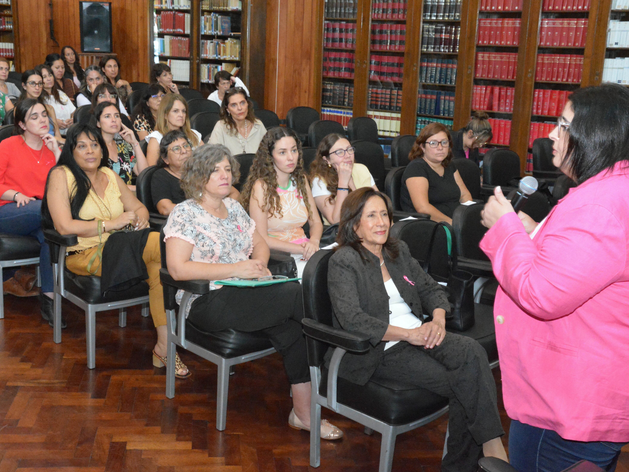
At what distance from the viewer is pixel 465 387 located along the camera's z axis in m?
2.28

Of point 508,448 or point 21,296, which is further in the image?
point 21,296

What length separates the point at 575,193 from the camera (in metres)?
1.35

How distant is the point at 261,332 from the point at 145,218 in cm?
126

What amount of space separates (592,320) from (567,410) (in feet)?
0.68

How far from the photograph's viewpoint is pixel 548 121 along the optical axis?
7.04m

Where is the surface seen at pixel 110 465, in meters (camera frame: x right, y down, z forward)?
(-0.78, 0.88, 2.45)

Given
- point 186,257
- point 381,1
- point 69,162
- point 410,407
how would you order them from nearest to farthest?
point 410,407, point 186,257, point 69,162, point 381,1

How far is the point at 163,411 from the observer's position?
2900 millimetres

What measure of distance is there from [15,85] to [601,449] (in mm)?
7754

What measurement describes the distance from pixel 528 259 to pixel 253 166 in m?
2.44

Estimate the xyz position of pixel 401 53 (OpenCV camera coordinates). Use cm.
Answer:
(104, -220, 789)

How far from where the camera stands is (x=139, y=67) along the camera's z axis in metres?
10.2

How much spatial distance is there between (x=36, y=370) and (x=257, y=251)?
1260 mm

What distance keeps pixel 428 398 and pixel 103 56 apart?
9.26m

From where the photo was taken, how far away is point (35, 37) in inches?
407

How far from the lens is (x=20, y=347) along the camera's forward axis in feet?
11.3

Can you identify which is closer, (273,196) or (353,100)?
(273,196)

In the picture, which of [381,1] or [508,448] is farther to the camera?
[381,1]

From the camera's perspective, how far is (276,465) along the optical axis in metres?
2.55

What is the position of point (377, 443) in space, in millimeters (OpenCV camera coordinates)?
(263, 878, 2753)

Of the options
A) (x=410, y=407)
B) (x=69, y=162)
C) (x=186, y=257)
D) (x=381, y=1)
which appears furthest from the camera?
(x=381, y=1)

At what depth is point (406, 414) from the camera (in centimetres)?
222
